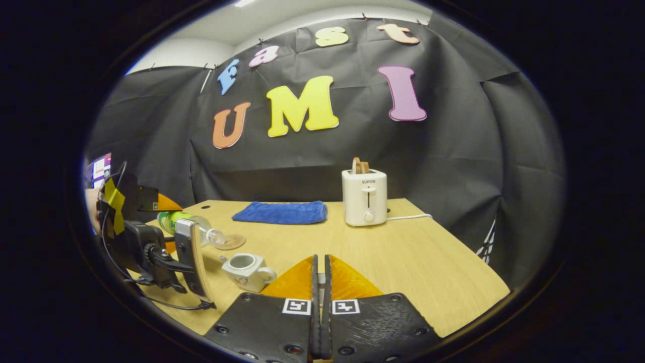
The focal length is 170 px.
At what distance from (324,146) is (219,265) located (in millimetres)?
604

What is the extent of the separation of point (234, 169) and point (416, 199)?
934mm

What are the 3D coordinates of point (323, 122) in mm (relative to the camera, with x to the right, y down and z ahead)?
(0, -311, 641)

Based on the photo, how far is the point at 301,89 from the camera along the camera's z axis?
0.64 metres

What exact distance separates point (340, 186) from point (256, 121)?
0.58 m

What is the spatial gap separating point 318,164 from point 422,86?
607 mm

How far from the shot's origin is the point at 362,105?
0.57 meters

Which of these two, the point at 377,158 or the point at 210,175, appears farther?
the point at 210,175

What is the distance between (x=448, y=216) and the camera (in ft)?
1.72

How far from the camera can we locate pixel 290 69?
643mm

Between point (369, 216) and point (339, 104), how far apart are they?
52.7 centimetres

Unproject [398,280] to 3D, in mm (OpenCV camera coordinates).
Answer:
(125, 177, 203)

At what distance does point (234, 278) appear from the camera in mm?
179

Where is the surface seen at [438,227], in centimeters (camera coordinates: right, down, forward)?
(32.4, 13.1, 35.6)

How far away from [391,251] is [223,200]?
3.241 ft

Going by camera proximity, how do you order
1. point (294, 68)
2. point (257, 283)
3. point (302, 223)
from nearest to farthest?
point (257, 283)
point (302, 223)
point (294, 68)

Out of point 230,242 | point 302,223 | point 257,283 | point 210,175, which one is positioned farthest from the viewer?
point 210,175

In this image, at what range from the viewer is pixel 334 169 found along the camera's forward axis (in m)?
0.66

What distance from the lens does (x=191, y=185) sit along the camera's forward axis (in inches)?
35.15

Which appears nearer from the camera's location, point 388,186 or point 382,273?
point 382,273

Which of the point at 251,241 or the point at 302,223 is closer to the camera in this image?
the point at 251,241

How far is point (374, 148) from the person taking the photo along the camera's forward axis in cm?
59.9

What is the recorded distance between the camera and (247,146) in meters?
0.76
